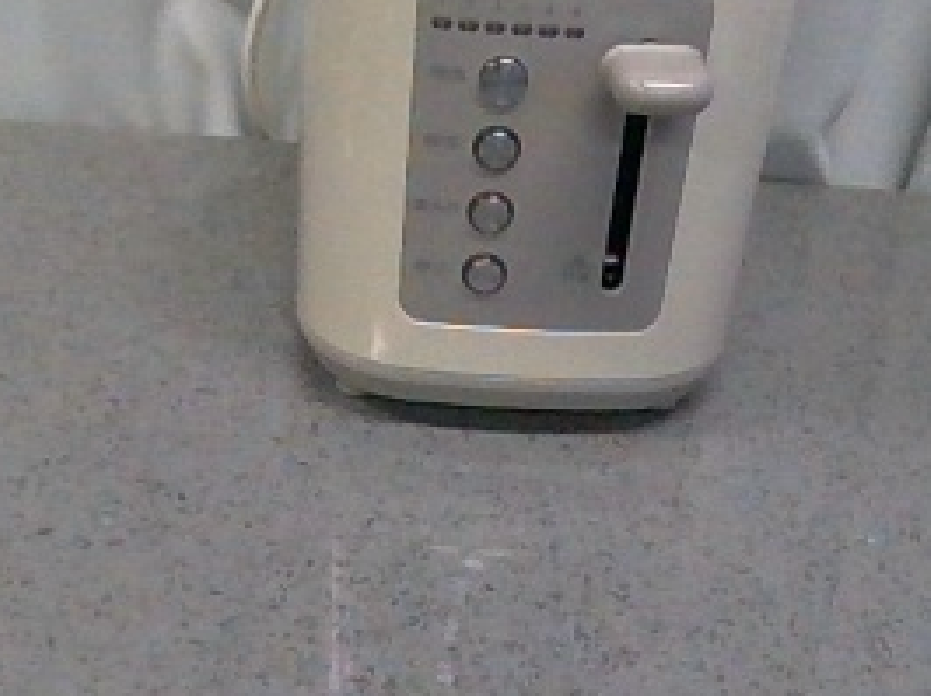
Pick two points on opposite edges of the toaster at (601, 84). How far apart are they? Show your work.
True size: about 14.5 cm
Edge pixels: (304, 69), (776, 94)
Apparent size = sqrt((776 - 304)^2 + (94 - 69)^2) = 473 px
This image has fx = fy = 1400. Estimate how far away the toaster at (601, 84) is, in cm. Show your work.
Depth = focal length * true size / apparent size = 1400 * 14.5 / 473 = 42.9 cm
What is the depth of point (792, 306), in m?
0.59
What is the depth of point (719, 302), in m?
0.47
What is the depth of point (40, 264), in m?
0.58
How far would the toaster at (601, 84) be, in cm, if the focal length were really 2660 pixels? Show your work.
Depth = focal length * true size / apparent size = 2660 * 14.5 / 473 = 81.5 cm
